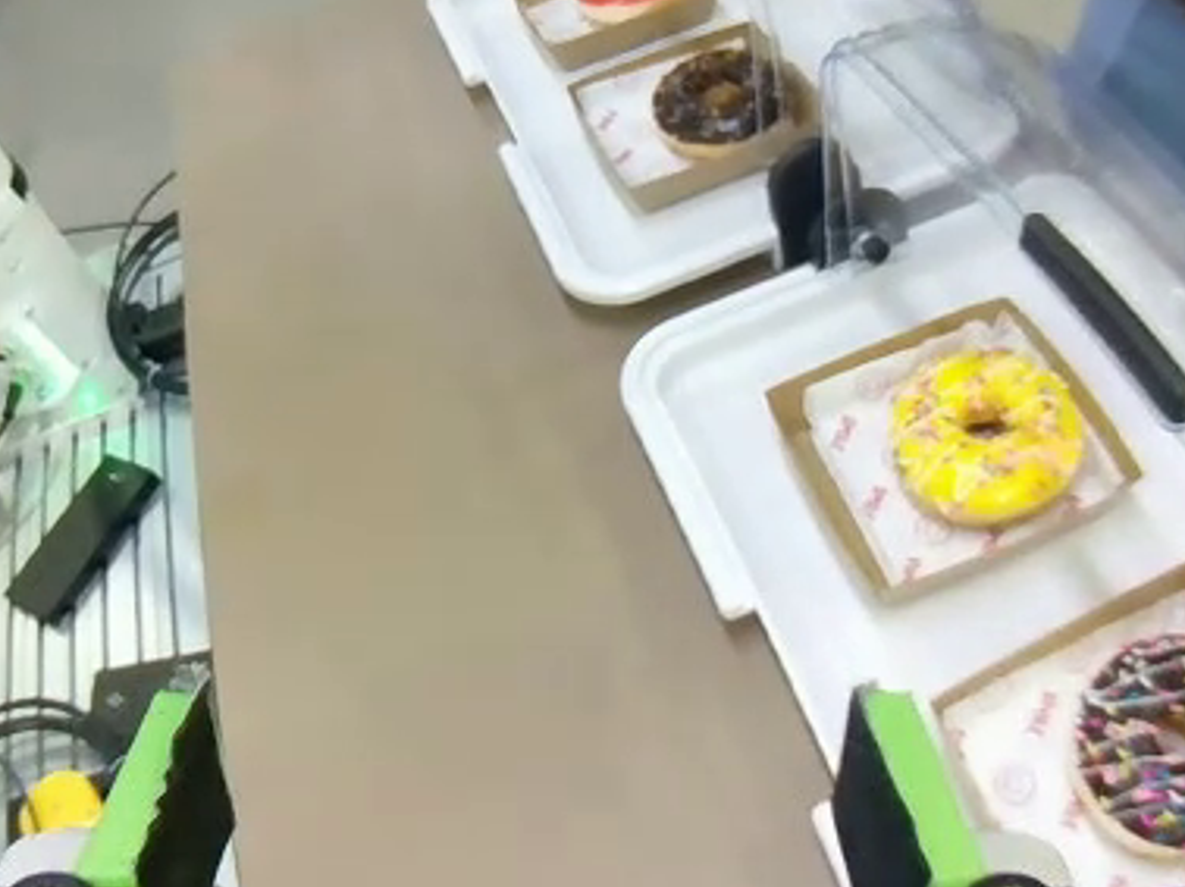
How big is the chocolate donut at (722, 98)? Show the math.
True span ~ 8.8 cm
Edges: (655, 121), (780, 79)
Span in pixels = sqrt((780 - 655)**2 + (121 - 79)**2) = 132 px
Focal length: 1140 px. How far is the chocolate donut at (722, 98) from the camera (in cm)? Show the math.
Distance = focal length * true span / span in pixels = 1140 * 8.8 / 132 = 76.0 cm
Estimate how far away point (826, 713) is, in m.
0.467
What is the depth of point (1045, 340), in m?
0.529
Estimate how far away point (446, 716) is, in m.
0.532
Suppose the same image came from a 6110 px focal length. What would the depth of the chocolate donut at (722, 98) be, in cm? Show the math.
Distance = focal length * true span / span in pixels = 6110 * 8.8 / 132 = 407.3 cm
